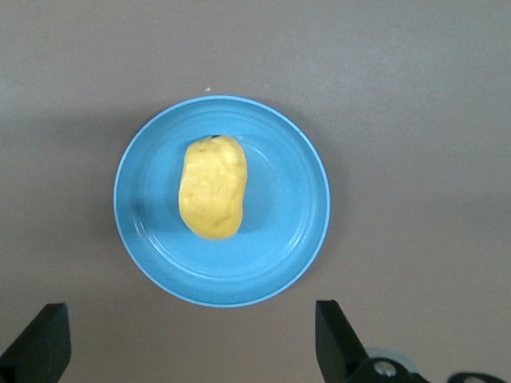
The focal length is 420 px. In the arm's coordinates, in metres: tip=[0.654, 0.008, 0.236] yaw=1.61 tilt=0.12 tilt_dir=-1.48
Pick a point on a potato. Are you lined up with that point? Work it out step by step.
Potato: pixel (212, 188)
Going straight down, the gripper lands at: (232, 202)
Offset right in the image ≈ -0.017 m
Offset up in the image ≈ 0.011 m
Image right, in the arm's axes = (cos(yaw), sin(yaw)) = (cos(1.61), sin(1.61)) = (-0.039, 0.999)
Image up, in the arm's axes = (-sin(yaw), cos(yaw)) = (-0.999, -0.039)
Move = offset right × image right + offset up × image up = -0.017 × (-0.039, 0.999) + 0.011 × (-0.999, -0.039) = (-0.010, -0.017) m
New position = tip + move = (0.654, 0.008) + (-0.010, -0.017) = (0.644, -0.009) m
Length of the move = √((-0.010)² + (-0.017)²) = 0.01972 m
Lined up (within 0.02 m)? 0.01972 < 0.02, so yes
